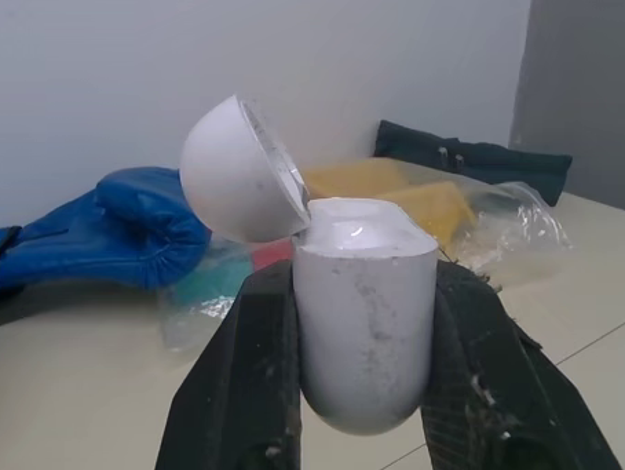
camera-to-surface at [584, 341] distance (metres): 0.429
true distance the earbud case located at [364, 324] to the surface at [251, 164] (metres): 0.026
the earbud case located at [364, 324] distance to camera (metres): 0.072
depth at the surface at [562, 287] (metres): 0.511
